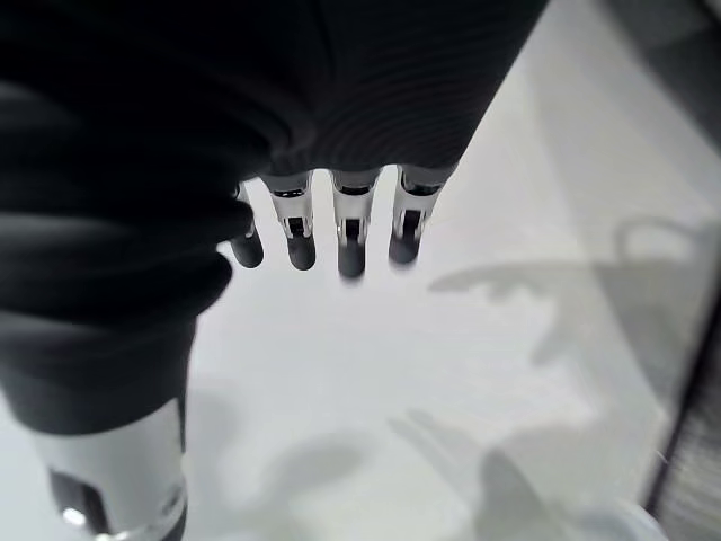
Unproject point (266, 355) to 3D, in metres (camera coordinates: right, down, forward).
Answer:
(-0.065, 0.057, 0.299)

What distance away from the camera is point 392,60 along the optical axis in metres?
0.058

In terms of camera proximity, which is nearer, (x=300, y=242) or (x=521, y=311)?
(x=300, y=242)

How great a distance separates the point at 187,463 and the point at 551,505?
0.462 meters

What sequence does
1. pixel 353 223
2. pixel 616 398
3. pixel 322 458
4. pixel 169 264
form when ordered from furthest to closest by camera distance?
1. pixel 616 398
2. pixel 322 458
3. pixel 353 223
4. pixel 169 264

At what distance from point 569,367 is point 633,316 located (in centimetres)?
12.0

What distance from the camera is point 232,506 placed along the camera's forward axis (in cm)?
31.1

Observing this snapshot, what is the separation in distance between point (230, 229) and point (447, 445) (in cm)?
39.5

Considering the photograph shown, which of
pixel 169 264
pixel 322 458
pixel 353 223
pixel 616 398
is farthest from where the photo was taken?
pixel 616 398

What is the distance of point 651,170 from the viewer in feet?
1.393

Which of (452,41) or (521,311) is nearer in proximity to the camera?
(452,41)

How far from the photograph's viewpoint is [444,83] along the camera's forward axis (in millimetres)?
66

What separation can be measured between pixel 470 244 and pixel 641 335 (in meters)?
0.316

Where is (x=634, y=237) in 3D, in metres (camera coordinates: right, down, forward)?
(0.356, -0.062, 0.435)

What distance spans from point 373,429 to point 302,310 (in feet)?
0.473

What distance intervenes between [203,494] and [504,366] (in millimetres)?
323

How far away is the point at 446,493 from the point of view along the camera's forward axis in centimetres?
39.8

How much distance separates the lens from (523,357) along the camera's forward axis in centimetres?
40.5

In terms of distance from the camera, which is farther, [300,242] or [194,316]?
[300,242]

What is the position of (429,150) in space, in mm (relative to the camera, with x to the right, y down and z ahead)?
(21, -33, 86)

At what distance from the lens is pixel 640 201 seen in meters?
0.427

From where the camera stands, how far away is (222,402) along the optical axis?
0.293 metres

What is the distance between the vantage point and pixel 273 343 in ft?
0.983
